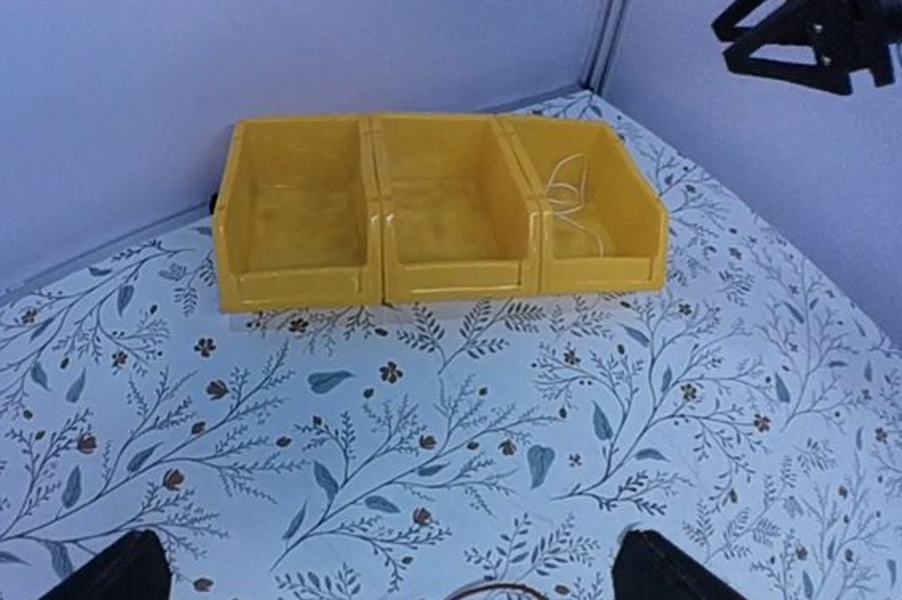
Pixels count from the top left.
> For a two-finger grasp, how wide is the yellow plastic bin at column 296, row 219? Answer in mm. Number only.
119
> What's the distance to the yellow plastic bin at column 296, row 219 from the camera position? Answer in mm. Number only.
486
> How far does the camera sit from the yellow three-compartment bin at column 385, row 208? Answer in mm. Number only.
389
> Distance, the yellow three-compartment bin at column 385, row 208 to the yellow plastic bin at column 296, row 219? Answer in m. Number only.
0.127
